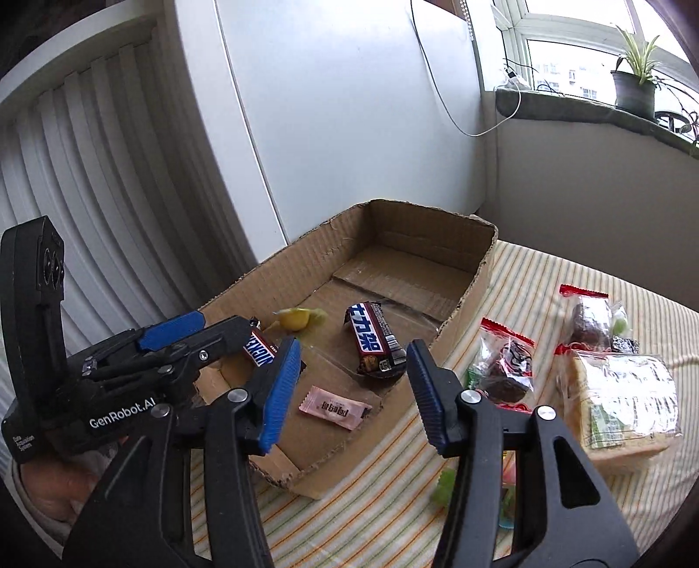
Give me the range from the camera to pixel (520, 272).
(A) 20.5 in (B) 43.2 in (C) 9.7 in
(C) 9.7 in
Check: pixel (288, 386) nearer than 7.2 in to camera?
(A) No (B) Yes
(B) Yes
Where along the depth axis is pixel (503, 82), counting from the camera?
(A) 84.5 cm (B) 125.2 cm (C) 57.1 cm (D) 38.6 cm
(C) 57.1 cm
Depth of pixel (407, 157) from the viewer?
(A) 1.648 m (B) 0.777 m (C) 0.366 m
(C) 0.366 m
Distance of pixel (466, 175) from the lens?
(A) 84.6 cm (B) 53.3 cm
(B) 53.3 cm
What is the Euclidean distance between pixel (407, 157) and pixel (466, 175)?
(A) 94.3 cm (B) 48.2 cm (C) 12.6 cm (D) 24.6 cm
(D) 24.6 cm
